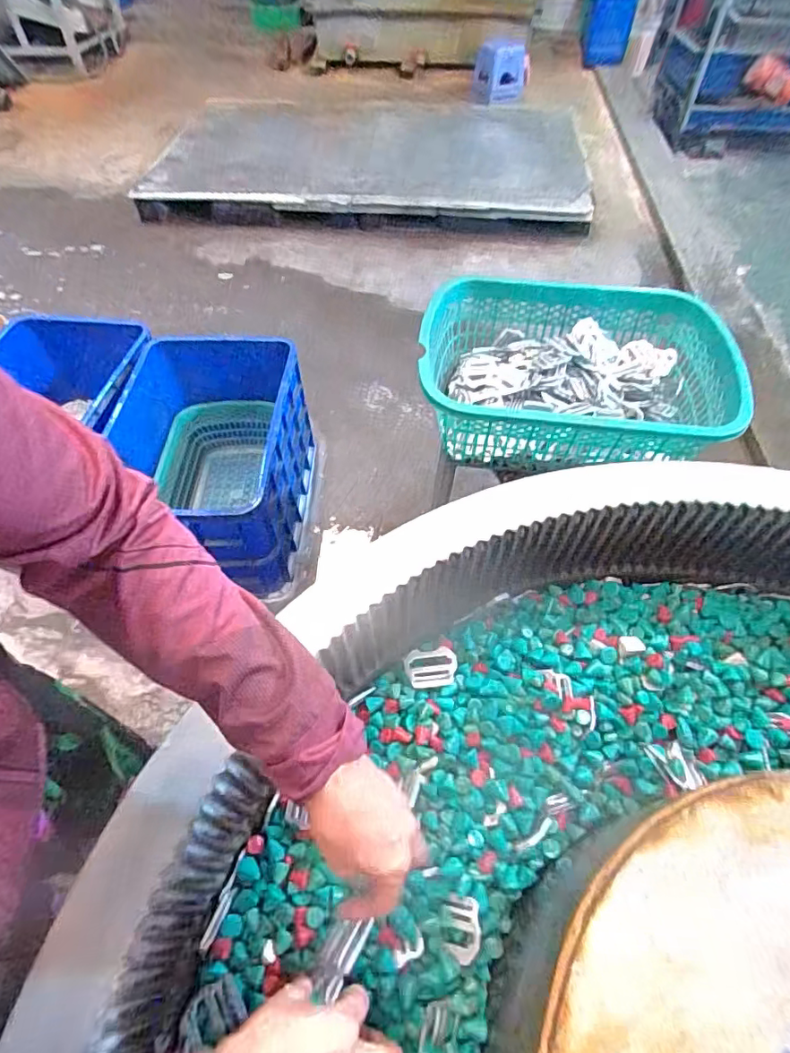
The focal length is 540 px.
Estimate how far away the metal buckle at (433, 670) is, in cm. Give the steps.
Opposite edges: (404, 666), (457, 666)
Real size: about 6.0 cm
Size in pixels = 457 - 404 = 53 px
Depth = focal length * real size / size in pixels = 540 * 6.0 / 53 = 61.1 cm
